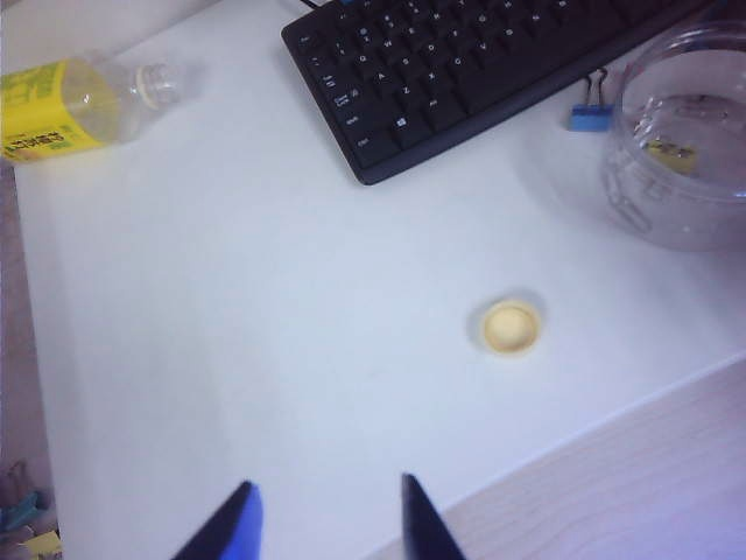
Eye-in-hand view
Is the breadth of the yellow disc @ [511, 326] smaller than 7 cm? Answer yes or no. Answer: yes
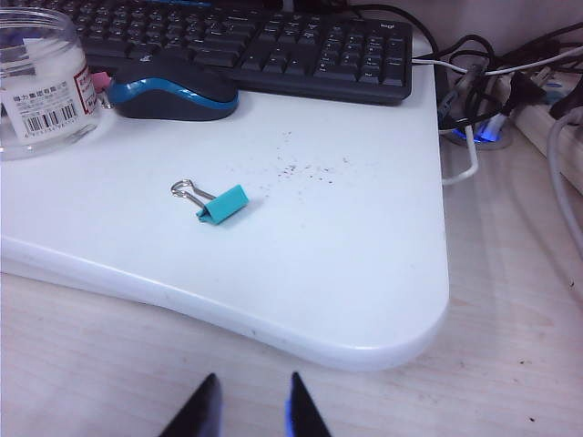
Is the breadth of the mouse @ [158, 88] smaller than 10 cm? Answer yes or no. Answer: yes
